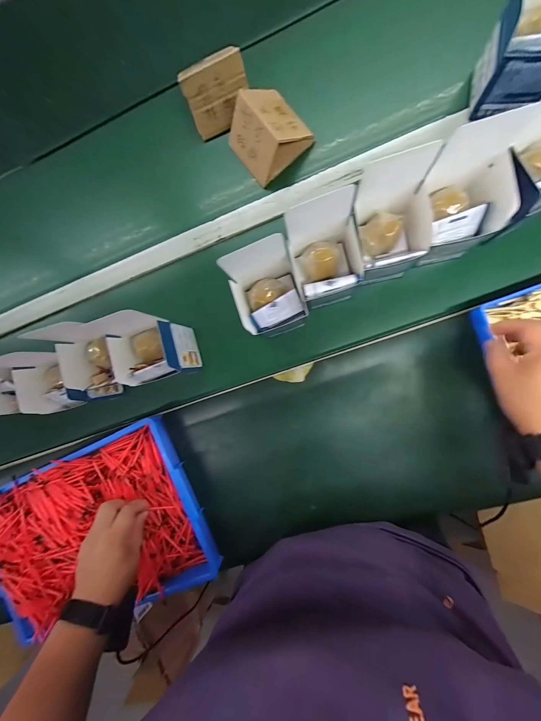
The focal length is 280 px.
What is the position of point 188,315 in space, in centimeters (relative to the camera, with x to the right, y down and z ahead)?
(-25.6, -14.1, 87.7)

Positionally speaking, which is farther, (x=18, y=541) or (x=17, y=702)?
(x=18, y=541)

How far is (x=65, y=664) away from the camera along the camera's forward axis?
13.30 inches

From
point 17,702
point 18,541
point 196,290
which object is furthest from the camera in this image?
point 196,290

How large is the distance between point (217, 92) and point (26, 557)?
824mm

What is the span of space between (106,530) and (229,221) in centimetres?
53.2

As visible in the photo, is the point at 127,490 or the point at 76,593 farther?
the point at 127,490

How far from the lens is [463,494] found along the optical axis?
0.472m

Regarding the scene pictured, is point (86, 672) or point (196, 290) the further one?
point (196, 290)

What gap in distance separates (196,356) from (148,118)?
3.166ft

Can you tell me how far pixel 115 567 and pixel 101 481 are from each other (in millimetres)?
142

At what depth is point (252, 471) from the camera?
1.698 feet

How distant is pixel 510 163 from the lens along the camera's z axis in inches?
12.64

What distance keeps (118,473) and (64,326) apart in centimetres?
25.9

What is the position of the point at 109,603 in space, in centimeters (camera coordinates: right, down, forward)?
(-21.5, 32.7, 37.8)

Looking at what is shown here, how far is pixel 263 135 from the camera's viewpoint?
0.431 metres

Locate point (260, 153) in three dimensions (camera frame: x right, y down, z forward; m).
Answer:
(-0.016, -0.333, 0.453)

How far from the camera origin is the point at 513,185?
32.2 centimetres

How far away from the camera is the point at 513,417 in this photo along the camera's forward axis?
308 mm

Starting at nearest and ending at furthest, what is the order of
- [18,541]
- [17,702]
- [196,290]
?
1. [17,702]
2. [18,541]
3. [196,290]

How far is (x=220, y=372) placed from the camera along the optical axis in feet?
3.430

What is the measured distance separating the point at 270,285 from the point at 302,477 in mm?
340

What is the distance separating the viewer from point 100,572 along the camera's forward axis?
386mm
